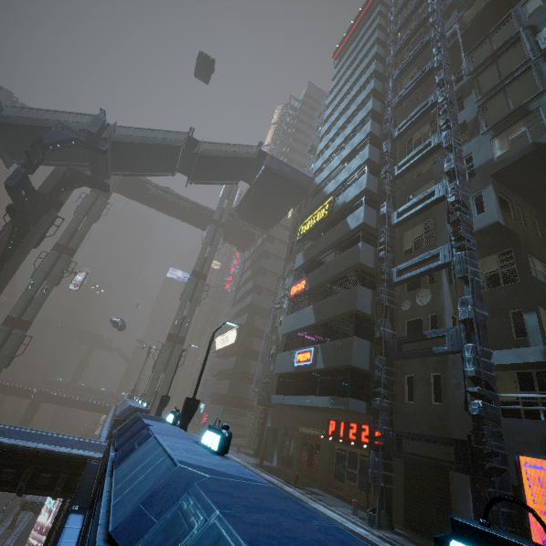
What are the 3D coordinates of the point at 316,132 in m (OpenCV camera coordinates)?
(6.39, -20.41, 41.88)

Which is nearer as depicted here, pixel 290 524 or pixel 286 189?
pixel 290 524

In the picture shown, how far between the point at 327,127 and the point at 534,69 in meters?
20.4

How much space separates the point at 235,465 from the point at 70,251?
3794 cm

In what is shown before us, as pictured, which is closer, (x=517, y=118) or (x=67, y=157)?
(x=517, y=118)

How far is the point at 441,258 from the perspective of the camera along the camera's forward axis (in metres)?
13.3

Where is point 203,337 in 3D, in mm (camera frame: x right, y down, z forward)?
(-18562, 17066, 79129)

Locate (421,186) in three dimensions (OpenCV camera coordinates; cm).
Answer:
(996, -586, 1940)

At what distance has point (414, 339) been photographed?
13.1 meters

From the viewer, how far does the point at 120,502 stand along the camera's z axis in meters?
4.07

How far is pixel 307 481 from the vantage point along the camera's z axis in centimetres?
1888

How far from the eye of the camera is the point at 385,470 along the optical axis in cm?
1223

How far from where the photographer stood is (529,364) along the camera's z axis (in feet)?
35.2

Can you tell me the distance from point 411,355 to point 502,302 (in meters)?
5.20

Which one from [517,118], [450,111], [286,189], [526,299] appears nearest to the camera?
[526,299]

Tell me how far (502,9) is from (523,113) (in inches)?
488

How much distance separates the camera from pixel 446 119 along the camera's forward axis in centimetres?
1611

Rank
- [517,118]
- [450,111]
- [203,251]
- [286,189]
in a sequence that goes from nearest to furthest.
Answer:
[517,118]
[450,111]
[286,189]
[203,251]

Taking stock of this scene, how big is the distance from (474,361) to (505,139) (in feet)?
40.2

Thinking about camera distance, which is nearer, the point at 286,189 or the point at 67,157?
the point at 67,157

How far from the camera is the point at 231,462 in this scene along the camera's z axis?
5.10 m

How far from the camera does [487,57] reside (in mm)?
17657

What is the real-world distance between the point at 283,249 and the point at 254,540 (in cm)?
4622
